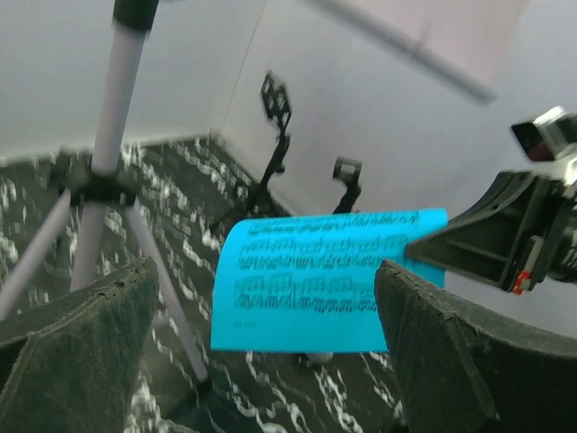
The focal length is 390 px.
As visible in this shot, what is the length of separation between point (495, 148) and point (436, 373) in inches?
26.16

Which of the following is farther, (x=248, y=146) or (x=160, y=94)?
(x=248, y=146)

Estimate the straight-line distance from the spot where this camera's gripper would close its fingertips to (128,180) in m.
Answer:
0.218

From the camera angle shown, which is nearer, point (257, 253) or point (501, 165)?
point (257, 253)

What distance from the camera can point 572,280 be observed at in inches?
13.21

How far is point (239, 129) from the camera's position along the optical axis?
99.8 cm

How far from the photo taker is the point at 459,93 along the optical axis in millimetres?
676

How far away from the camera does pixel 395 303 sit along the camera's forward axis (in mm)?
127

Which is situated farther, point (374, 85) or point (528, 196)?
point (374, 85)

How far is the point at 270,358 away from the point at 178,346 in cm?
14.0

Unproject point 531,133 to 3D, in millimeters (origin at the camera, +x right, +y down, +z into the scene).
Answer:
(210, -72, 344)

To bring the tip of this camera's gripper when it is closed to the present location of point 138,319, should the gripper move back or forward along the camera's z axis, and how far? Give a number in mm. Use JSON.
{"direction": "back", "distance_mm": 23}

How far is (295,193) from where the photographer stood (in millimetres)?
930

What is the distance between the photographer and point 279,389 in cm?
56.1

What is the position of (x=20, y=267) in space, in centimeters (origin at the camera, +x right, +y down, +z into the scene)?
(-21.6, 4.1, 30.2)

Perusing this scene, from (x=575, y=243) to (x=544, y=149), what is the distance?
0.266 feet

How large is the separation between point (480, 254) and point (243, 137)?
0.754 metres

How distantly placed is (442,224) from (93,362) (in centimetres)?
31.2

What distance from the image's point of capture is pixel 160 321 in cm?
55.1

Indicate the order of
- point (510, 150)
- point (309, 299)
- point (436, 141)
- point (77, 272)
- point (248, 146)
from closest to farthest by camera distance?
point (309, 299) < point (77, 272) < point (510, 150) < point (436, 141) < point (248, 146)

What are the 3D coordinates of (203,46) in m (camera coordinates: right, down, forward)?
(-0.181, -0.359, 0.818)

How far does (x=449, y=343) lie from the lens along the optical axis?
0.089 meters

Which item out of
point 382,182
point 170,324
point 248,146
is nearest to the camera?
point 170,324

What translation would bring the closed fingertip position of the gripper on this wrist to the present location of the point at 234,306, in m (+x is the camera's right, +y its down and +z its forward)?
(-0.041, 0.064, 0.212)

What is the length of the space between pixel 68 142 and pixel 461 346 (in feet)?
2.623

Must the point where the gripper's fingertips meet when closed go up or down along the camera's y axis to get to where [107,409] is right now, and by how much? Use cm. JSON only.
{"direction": "down", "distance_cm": 3.3}

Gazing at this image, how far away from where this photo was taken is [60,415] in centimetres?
7.9
